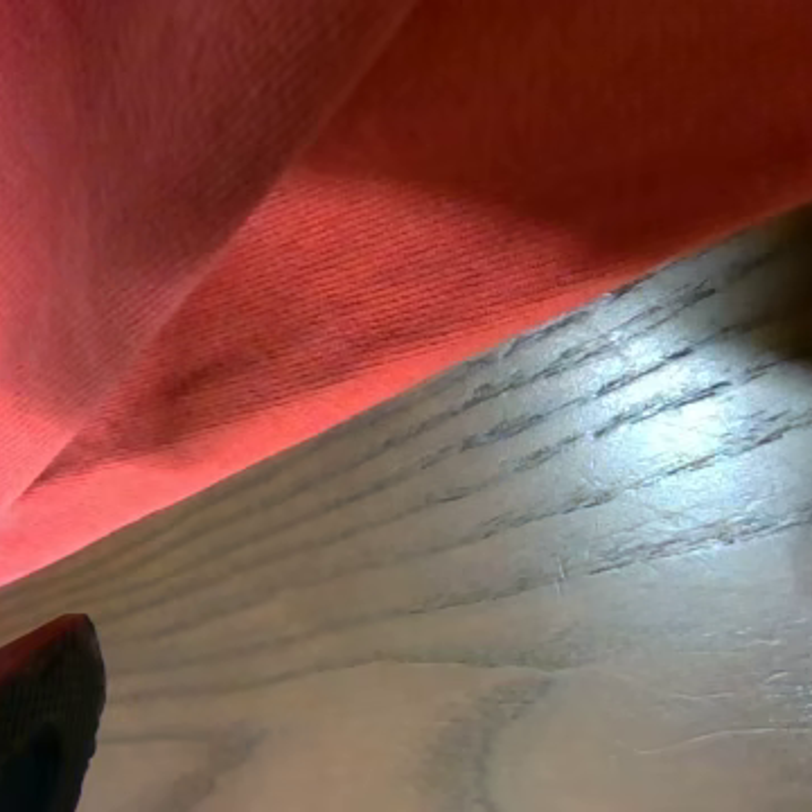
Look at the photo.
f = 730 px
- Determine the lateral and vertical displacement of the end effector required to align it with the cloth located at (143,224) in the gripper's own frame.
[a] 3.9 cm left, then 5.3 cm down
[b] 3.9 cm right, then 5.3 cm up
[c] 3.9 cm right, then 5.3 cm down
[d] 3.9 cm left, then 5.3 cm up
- d
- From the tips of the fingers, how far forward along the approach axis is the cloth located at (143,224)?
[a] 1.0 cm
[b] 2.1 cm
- b
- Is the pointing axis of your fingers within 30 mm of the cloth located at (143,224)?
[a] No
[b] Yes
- a
